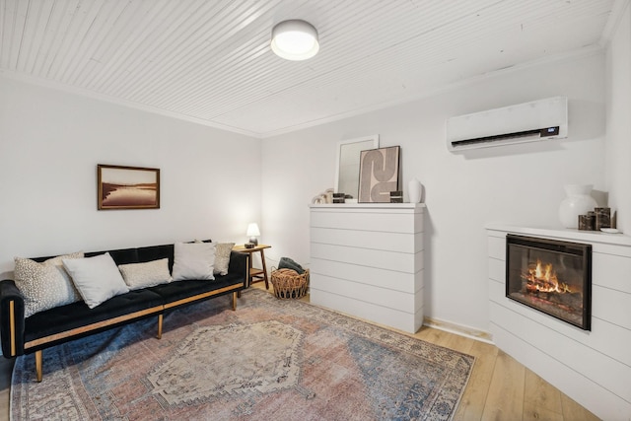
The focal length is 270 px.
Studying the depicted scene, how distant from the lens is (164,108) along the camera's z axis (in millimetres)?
3523

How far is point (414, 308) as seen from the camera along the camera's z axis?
110 inches

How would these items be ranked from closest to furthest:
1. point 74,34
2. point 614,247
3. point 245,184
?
1. point 614,247
2. point 74,34
3. point 245,184

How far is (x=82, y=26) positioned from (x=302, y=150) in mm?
2776

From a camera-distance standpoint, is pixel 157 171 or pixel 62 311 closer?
pixel 62 311

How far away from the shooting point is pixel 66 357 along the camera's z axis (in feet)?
7.72

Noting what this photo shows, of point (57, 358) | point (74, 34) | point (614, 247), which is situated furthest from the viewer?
point (57, 358)

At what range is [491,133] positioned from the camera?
247 cm

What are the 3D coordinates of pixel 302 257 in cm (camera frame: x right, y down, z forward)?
(-21, 75, 432)

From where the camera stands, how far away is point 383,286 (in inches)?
119

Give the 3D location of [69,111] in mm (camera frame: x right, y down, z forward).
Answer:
(-2577, -1033, 2869)

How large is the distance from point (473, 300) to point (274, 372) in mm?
2044

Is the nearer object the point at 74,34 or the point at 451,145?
the point at 74,34

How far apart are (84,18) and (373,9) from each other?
189cm

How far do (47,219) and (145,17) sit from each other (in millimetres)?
2289

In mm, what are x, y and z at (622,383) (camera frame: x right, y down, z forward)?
(1797, 1009, 1603)

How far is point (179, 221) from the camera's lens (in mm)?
3801

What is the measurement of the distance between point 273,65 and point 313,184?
195cm

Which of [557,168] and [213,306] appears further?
[213,306]

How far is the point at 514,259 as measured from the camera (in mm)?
2377

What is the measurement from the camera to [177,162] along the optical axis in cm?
377

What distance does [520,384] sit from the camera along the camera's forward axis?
79.4 inches

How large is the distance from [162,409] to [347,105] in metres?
3.41
